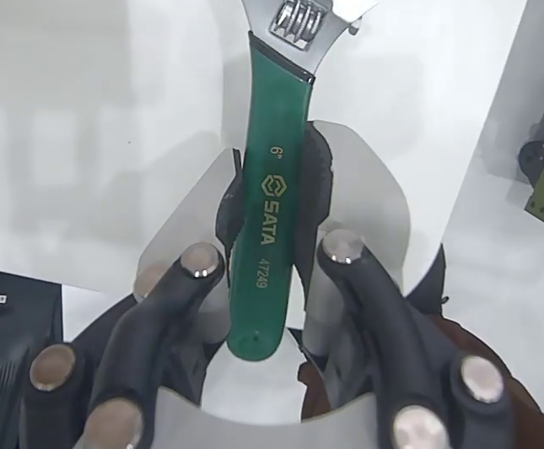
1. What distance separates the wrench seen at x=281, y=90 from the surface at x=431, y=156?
0.073 m.
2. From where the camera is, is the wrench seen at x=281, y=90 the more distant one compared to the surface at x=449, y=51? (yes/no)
No.
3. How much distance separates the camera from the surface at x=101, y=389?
0.067 m.
